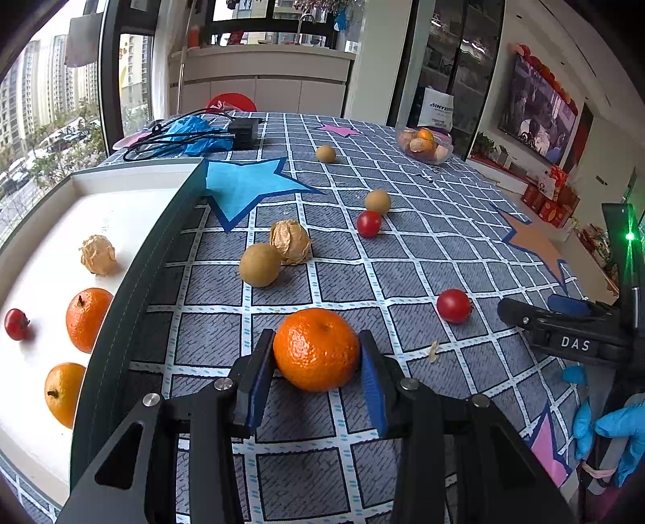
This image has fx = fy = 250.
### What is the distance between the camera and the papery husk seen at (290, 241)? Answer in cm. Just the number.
15.7

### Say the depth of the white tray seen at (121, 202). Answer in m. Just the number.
0.195

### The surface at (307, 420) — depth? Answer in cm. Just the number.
10.1

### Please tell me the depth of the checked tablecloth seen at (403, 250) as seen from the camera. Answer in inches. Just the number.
7.8

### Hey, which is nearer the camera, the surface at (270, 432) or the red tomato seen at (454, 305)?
surface at (270, 432)

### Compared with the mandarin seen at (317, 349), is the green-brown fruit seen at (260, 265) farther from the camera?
Yes.

